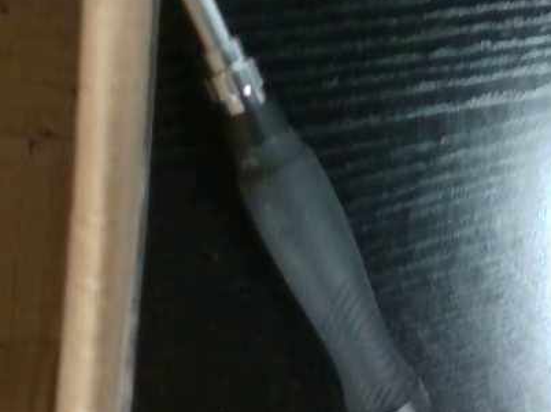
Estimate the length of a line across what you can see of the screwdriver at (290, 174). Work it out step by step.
Physical span ≈ 2.1 cm
Opposite edges: (242, 198), (319, 161)
Span in pixels = √((319 − 242)² + (198 − 161)²) = 85 px
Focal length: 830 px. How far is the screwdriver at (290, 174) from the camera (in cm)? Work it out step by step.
Depth = focal length × physical span ÷ span in pixels = 830 × 2.1 ÷ 85 = 20.5 cm
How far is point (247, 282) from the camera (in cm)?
22.0
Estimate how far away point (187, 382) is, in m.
0.22
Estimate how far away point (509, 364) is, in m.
0.24
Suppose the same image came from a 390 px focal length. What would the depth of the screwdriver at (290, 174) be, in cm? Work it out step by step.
Depth = focal length × physical span ÷ span in pixels = 390 × 2.1 ÷ 85 = 9.6 cm
